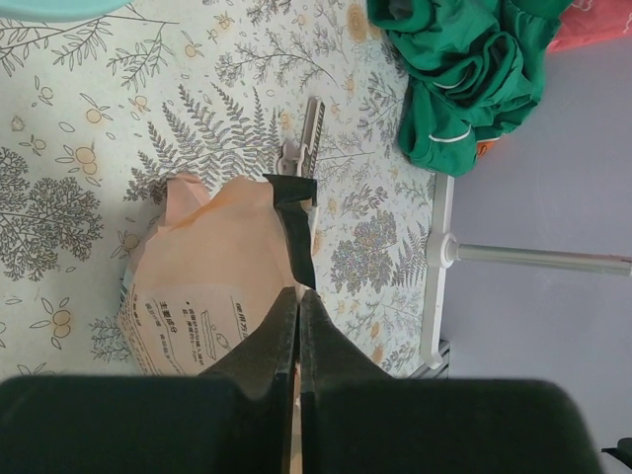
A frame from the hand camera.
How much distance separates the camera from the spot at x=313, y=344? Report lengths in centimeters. 9.2 centimeters
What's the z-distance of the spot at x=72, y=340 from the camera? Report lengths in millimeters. 248 millimeters
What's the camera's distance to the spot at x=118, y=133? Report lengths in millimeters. 261 millimeters
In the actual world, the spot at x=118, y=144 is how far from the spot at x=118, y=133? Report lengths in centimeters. 0.7 centimeters
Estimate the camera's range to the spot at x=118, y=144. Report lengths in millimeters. 261 millimeters
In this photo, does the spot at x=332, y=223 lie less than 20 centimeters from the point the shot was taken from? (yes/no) no
